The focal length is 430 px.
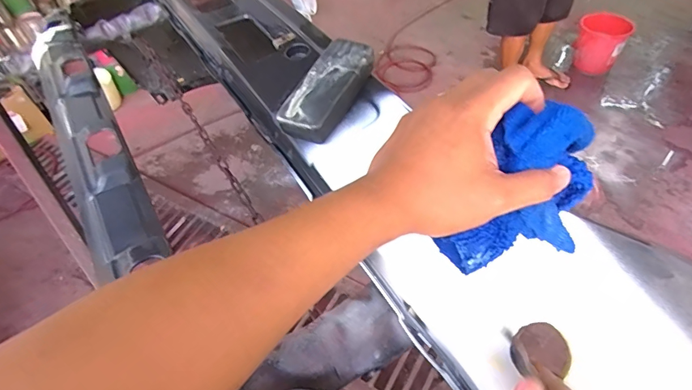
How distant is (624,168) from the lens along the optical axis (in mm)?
1884

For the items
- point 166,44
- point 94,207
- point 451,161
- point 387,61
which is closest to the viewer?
point 451,161

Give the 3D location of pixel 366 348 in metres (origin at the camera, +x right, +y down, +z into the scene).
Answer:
(0.017, 0.127, 0.352)

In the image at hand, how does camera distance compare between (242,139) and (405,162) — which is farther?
(242,139)

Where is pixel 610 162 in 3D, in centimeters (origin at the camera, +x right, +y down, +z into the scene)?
(118.2, -14.3, 190.7)

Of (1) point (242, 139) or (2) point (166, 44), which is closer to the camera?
(2) point (166, 44)

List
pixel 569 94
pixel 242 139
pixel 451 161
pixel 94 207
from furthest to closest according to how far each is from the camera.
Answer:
pixel 569 94
pixel 242 139
pixel 94 207
pixel 451 161

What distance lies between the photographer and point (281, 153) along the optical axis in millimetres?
414

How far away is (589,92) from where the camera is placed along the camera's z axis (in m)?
2.385

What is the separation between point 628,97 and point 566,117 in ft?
8.448

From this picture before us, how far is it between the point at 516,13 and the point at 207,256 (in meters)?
1.880

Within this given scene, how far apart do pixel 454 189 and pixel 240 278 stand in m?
0.146

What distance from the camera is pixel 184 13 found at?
1.861 feet

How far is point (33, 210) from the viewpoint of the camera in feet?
6.855

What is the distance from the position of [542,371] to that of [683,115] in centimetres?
250.3

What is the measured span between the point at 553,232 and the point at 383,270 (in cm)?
13.1

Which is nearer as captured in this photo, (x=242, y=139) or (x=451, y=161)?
(x=451, y=161)

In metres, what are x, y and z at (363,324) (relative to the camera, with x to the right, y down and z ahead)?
(0.014, 0.106, 0.350)

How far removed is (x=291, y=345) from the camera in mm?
338

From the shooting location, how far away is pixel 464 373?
12.90 inches

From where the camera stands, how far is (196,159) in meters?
1.995

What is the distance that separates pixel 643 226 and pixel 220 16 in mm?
1733

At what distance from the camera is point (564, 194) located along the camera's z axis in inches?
13.18
